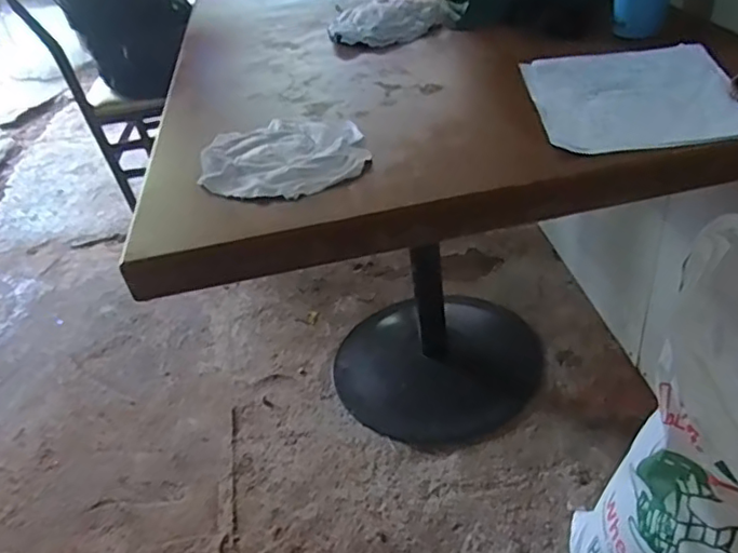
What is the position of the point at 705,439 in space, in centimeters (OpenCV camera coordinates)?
(30.6, 14.9, 54.8)

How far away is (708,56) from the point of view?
31.41 inches

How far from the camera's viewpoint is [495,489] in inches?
45.70

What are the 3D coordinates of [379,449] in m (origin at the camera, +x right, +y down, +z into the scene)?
(0.023, 0.367, 1.279)

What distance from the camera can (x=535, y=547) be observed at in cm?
105.6

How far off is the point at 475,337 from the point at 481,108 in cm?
78.4

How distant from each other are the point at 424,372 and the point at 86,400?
846mm

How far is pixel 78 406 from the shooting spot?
1.531 m

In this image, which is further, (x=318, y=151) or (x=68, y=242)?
(x=68, y=242)

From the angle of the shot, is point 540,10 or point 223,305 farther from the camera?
point 223,305

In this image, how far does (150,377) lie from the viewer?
1.573 m

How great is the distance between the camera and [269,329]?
164.1cm

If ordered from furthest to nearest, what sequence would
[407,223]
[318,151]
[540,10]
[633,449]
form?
[540,10], [633,449], [318,151], [407,223]

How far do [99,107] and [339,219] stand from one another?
1.566 metres

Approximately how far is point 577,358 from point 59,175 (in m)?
2.263

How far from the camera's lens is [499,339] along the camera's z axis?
1462mm

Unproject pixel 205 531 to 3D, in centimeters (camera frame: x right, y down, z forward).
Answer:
(-32.1, 50.4, 118.6)

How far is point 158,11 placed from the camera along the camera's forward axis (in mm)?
1806

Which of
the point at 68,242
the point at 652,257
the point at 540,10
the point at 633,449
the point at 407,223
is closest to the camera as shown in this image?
the point at 407,223

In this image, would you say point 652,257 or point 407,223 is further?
point 652,257

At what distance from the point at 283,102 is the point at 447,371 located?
744 mm

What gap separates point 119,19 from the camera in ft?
5.878

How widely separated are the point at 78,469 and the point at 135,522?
0.743ft
